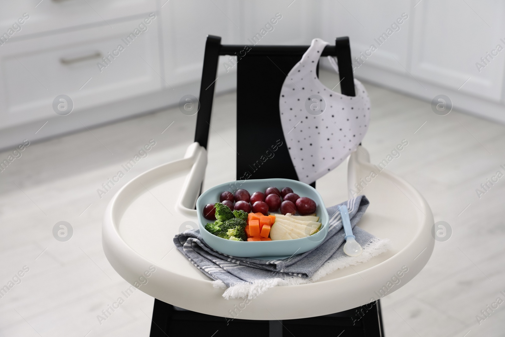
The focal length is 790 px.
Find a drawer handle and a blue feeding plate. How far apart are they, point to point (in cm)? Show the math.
Drawer handle: pixel (80, 58), depth ≈ 258.7 cm
Blue feeding plate: pixel (263, 245), depth ≈ 112.5 cm
Difference in the image plane ≈ 74.5 cm
Depth difference = 258.7 - 112.5 = 146.2 cm
Total distance = sqrt(difference in the image plane^2 + depth difference^2) = sqrt(74.5^2 + 146.2^2) = 164.1 cm
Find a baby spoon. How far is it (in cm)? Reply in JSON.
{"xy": [349, 236], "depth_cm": 118.3}
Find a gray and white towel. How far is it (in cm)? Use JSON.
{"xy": [282, 270], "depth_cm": 111.0}
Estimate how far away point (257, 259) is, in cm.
113.7
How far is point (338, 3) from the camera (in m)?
3.225
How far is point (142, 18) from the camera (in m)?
2.721
